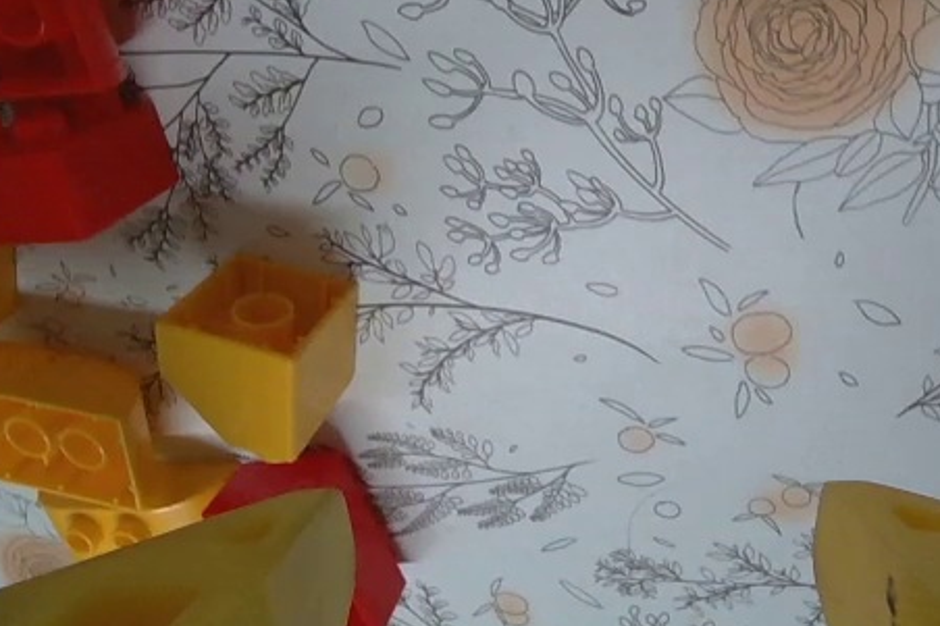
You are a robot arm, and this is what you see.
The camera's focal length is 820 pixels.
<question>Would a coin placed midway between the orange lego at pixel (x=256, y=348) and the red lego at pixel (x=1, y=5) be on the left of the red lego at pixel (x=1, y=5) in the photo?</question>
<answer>No</answer>
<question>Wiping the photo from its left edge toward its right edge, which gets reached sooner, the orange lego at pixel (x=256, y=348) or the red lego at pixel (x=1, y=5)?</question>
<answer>The red lego</answer>
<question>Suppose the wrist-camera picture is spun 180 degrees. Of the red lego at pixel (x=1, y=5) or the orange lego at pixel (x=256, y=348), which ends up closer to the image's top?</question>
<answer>The orange lego</answer>
